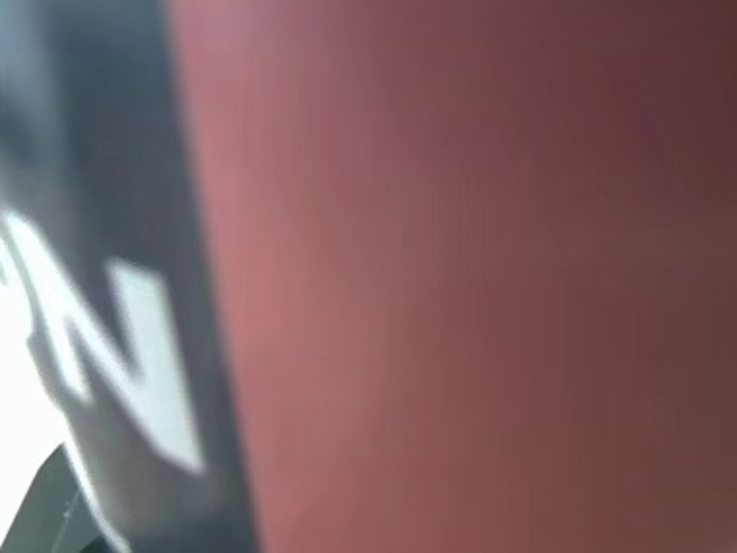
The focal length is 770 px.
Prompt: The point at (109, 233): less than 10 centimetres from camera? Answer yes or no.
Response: yes

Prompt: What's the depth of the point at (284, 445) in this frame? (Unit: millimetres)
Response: Looks like 54 millimetres.

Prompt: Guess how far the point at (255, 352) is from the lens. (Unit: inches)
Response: That's 2.0 inches.

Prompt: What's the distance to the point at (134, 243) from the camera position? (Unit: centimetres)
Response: Approximately 5.4 centimetres.

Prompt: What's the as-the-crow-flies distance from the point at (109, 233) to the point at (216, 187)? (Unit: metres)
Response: approx 0.010 metres

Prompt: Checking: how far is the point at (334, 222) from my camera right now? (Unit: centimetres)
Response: Somewhere near 4.8 centimetres.

